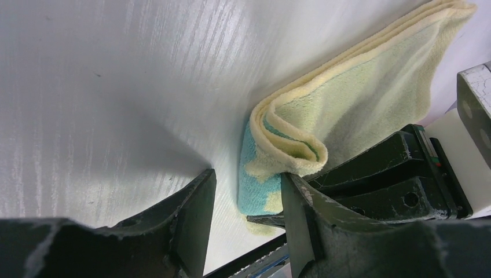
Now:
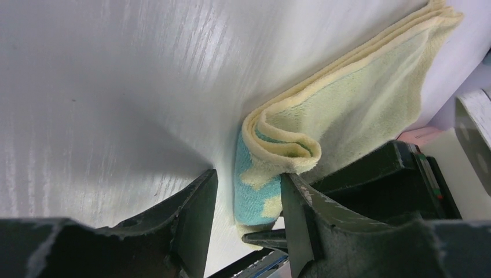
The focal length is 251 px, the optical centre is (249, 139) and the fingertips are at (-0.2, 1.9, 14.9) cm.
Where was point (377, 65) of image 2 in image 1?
[386, 56]
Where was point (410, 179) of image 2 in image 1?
[417, 171]
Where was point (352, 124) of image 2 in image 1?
[360, 118]
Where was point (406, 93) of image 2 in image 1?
[414, 88]
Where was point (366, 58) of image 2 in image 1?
[375, 49]
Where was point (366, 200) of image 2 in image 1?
[374, 191]
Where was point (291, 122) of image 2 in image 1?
[299, 113]
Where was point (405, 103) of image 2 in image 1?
[414, 98]
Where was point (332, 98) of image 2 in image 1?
[340, 90]
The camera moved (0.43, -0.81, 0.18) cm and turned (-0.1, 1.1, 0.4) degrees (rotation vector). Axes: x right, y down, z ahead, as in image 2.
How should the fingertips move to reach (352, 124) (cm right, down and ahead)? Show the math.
In image 1: (360, 118)
Lens distortion: small
Without the rotation = (360, 118) rotated by (0.1, -1.1, -0.4) degrees = (354, 117)
Parallax in y = 117 - 124 = -7 px, too small to triangulate
Depth ≈ 21.7 cm
Right of the camera = (x - centre x) * depth / focal length = (352 - 249) * 21.7 / 251 = 8.9 cm
Down from the camera = (y - centre y) * depth / focal length = (124 - 139) * 21.7 / 251 = -1.3 cm
From the fingertips = (right, down, depth) - fingertips = (8.9, -1.3, 21.7) - (-0.2, 1.9, 14.9) = (9.1, -3.2, 6.8) cm
Between the fingers? no
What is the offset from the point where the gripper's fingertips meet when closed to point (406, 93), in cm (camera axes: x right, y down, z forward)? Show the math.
In image 1: (414, 88)
Lens distortion: small
Without the rotation = (414, 88) rotated by (0.1, -1.1, -0.4) degrees = (407, 87)
Parallax in y = 87 - 93 = -6 px, too small to triangulate
Depth ≈ 23.2 cm
Right of the camera = (x - centre x) * depth / focal length = (406 - 249) * 23.2 / 251 = 14.5 cm
Down from the camera = (y - centre y) * depth / focal length = (93 - 139) * 23.2 / 251 = -4.3 cm
From the fingertips = (right, down, depth) - fingertips = (14.5, -4.3, 23.2) - (-0.2, 1.9, 14.9) = (14.7, -6.2, 8.3) cm
Between the fingers? no
